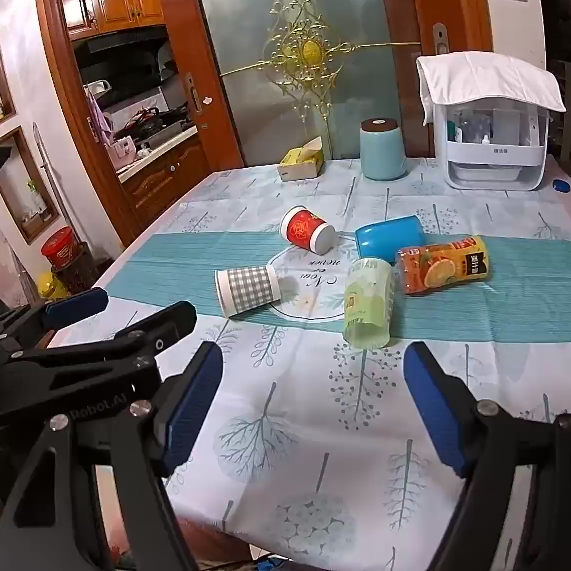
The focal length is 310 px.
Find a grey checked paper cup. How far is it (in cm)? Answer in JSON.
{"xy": [243, 289], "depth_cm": 40.6}
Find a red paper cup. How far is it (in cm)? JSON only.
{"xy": [305, 229], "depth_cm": 50.4}
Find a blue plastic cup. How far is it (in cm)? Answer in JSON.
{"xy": [382, 238], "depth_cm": 44.7}
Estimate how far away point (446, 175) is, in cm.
60.7
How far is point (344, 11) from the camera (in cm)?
60.8
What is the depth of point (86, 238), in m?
1.48
